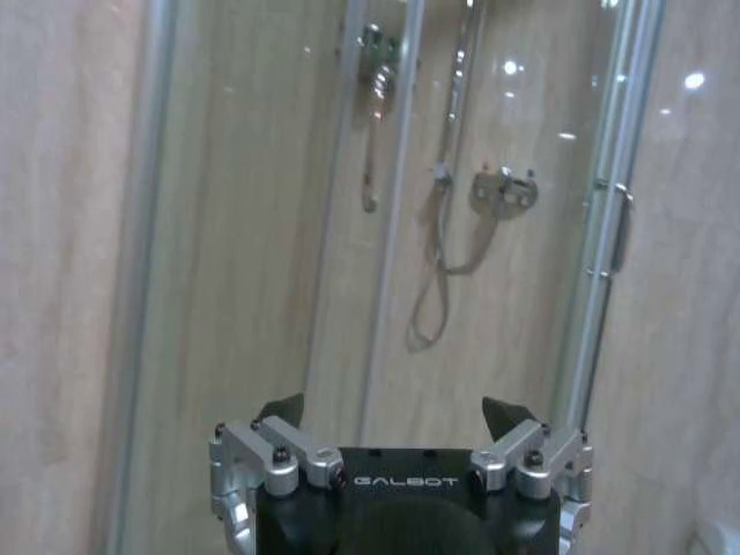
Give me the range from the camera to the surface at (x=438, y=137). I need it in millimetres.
1269 millimetres

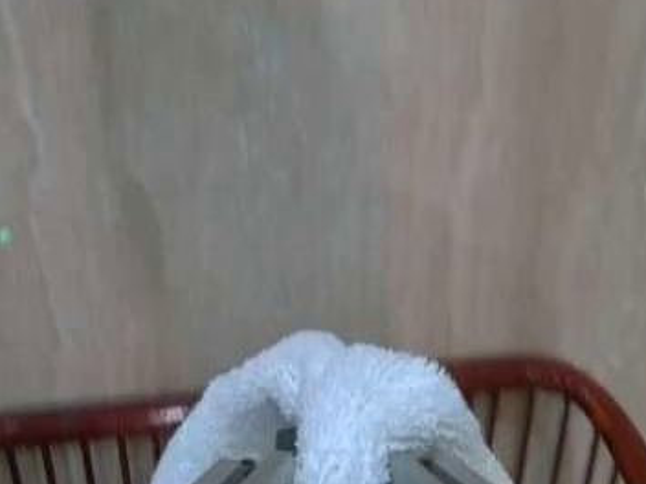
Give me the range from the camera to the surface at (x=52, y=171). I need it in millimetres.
270 millimetres

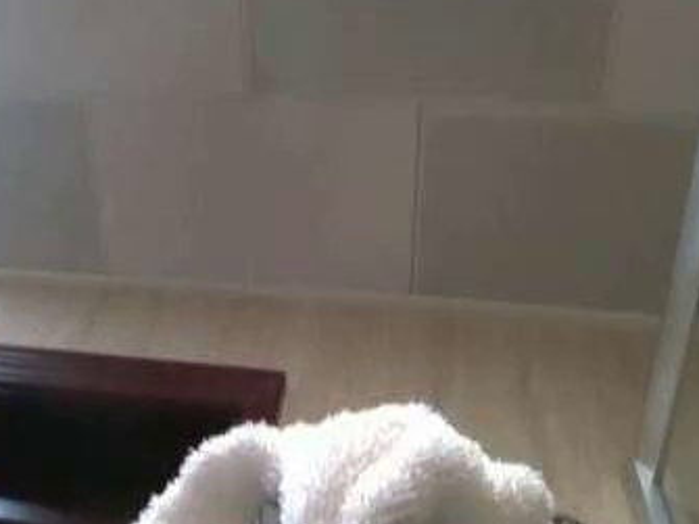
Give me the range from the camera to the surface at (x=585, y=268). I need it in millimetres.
1200 millimetres

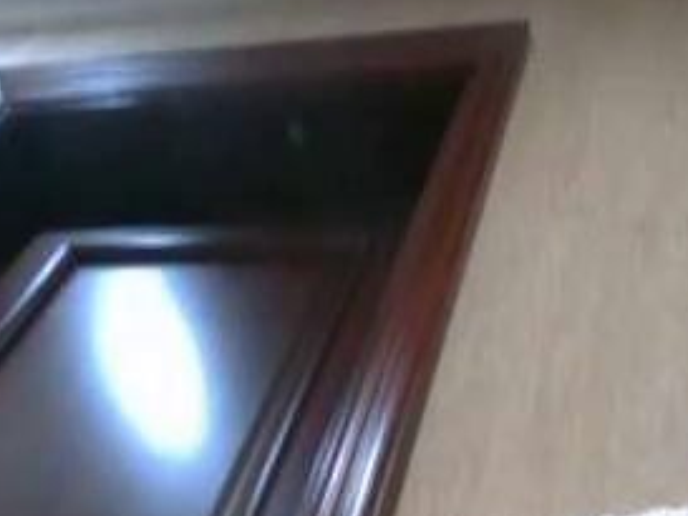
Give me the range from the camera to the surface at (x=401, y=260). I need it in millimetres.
761 millimetres

